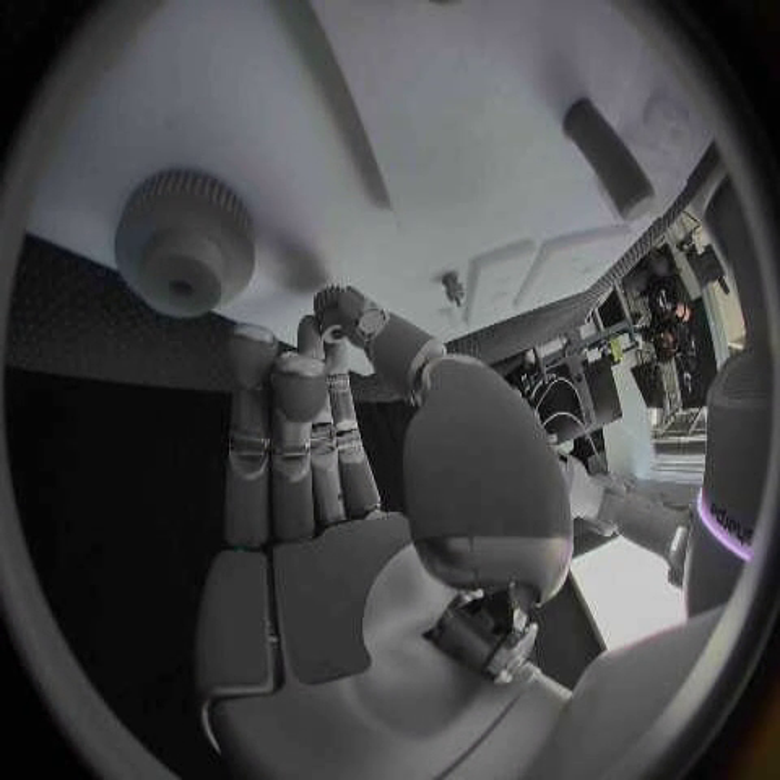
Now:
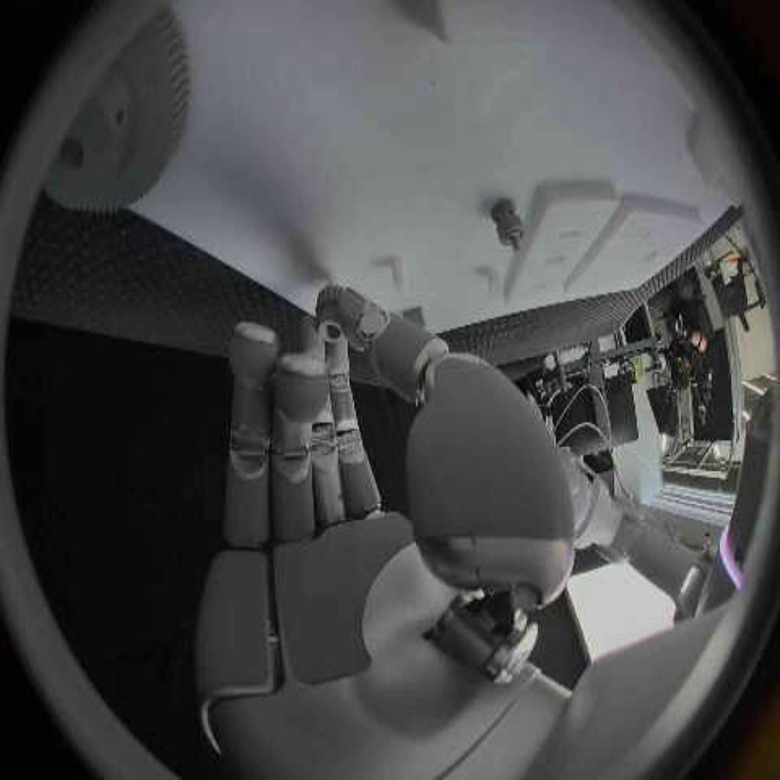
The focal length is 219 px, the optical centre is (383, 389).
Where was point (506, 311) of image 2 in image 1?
[470, 330]
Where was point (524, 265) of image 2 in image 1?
[473, 304]
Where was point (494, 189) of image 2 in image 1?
[441, 268]
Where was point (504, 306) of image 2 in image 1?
[468, 328]
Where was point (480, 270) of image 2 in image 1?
[441, 310]
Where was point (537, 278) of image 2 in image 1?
[488, 308]
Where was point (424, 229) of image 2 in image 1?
[397, 298]
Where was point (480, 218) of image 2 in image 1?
[434, 284]
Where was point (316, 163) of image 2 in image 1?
[328, 278]
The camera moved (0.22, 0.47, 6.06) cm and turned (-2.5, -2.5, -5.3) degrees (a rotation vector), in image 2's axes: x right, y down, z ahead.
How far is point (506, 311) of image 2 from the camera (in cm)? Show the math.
Match in image 1: (470, 330)
Lens distortion: too large to triangulate
Depth ≈ 21.7 cm
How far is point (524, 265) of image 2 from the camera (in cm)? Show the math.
Match in image 1: (473, 304)
Lens distortion: too large to triangulate
Depth ≈ 12.6 cm
